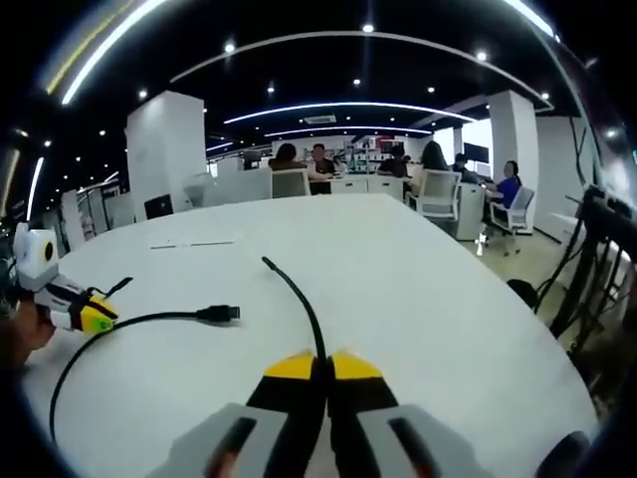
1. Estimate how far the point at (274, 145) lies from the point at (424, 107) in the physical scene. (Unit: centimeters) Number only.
446
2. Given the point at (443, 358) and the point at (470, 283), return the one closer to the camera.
point at (443, 358)
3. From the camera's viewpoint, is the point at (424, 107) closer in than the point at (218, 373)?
nope
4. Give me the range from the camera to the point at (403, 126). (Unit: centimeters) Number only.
541
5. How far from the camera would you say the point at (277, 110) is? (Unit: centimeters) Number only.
425
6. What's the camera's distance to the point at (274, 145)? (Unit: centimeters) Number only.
551
